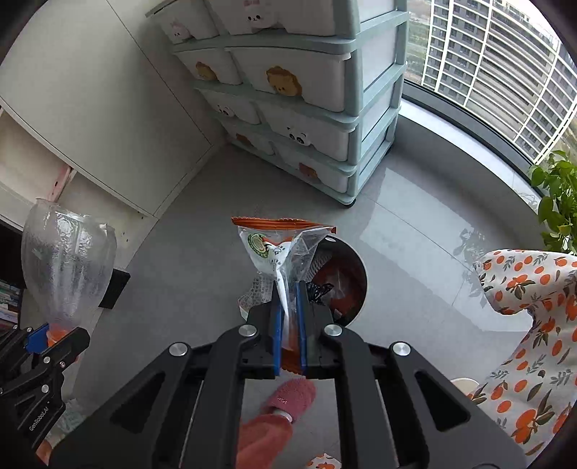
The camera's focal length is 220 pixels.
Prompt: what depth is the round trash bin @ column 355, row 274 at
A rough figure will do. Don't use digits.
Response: four hundred eighty-two millimetres

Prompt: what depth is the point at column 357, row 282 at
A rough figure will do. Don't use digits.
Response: four hundred eighty-four millimetres

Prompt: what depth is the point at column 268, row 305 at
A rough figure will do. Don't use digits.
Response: one hundred millimetres

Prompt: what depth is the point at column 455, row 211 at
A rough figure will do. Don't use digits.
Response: six hundred seventy-six millimetres

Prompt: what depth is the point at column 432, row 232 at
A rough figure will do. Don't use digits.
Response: six hundred seventy-four millimetres

